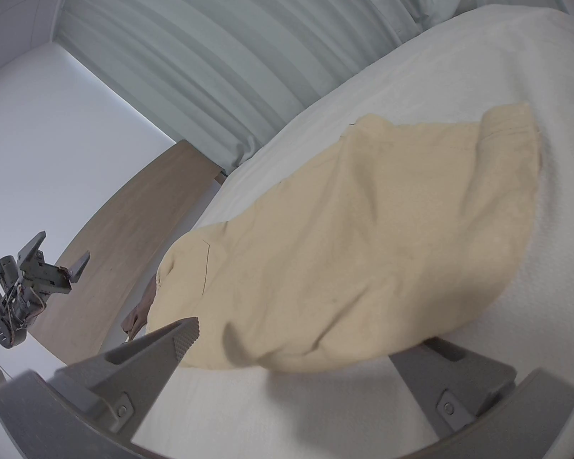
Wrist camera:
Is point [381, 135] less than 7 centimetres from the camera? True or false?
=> false
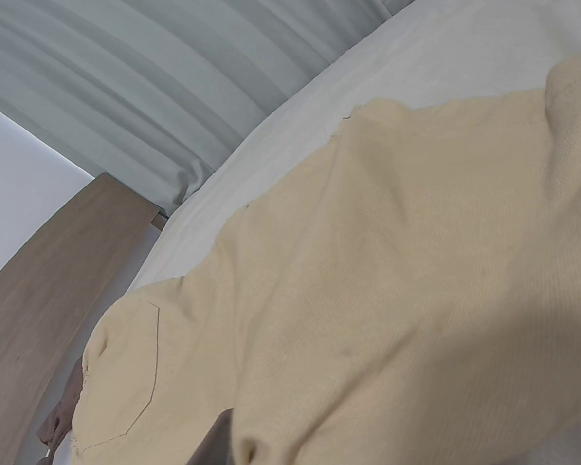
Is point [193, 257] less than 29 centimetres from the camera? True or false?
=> false
